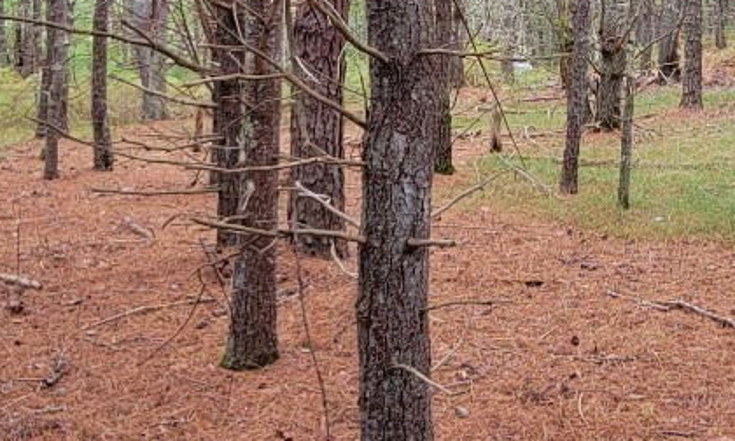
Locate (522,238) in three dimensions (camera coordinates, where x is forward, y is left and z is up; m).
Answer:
(7.10, -1.37, -0.16)

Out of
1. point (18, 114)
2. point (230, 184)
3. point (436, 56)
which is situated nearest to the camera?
point (436, 56)

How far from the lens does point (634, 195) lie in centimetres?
803

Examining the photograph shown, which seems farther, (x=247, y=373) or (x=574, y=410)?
(x=247, y=373)

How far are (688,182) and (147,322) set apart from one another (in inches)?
210

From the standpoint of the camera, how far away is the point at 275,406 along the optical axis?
4.39m

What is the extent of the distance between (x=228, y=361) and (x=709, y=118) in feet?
31.1

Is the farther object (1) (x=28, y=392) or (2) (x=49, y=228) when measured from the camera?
(2) (x=49, y=228)

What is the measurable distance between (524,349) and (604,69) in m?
8.37

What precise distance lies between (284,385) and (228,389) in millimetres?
282

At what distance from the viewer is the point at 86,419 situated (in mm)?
4495

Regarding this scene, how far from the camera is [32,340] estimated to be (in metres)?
5.58

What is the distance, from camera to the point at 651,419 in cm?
371

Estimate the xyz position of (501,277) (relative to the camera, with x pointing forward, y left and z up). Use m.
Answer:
(6.03, -1.00, -0.42)

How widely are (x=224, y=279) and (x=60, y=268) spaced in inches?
63.0

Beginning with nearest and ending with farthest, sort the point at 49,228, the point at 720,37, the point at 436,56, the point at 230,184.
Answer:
the point at 436,56, the point at 230,184, the point at 49,228, the point at 720,37

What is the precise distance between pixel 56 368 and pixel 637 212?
4879mm

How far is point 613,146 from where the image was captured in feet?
35.5

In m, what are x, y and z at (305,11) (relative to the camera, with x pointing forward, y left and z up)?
(5.69, 0.41, 1.45)

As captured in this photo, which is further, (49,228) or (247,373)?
(49,228)

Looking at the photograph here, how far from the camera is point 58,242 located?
7940 millimetres

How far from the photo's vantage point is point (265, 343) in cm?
485

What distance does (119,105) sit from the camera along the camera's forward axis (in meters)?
18.7
